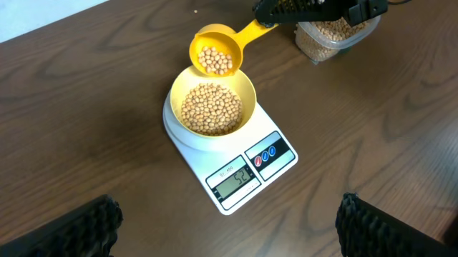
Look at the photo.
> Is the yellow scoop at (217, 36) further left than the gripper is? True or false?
True.
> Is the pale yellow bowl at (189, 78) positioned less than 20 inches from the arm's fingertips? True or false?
True.
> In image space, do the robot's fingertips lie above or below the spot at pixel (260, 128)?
In the image, the robot's fingertips are below the spot at pixel (260, 128).
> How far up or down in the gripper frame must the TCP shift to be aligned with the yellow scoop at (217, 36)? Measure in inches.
The gripper's vertical error to the yellow scoop at (217, 36), expressed in its own frame, is 2.0 inches up.
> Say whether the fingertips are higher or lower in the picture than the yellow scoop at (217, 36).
The fingertips are lower in the picture.
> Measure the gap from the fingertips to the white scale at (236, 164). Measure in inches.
The distance from the fingertips to the white scale is 10.2 inches.
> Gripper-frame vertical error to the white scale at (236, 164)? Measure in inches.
For the arm to point straight at the white scale at (236, 164), its up/down shift in gripper coordinates is 5.2 inches down.
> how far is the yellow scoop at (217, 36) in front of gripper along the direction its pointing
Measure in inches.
Depth-wise, along the approach, the yellow scoop at (217, 36) lies in front of the fingers by 8.3 inches.
